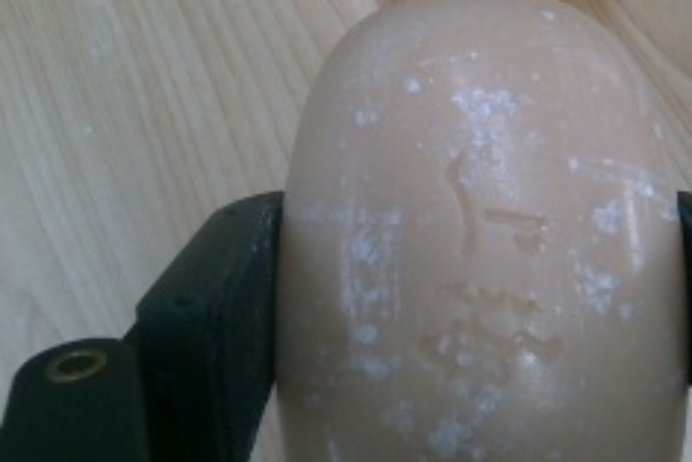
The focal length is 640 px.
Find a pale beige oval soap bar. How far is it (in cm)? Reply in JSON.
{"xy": [481, 378], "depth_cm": 6.7}
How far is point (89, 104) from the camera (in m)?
0.20
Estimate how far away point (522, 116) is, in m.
0.07
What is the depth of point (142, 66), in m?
0.21
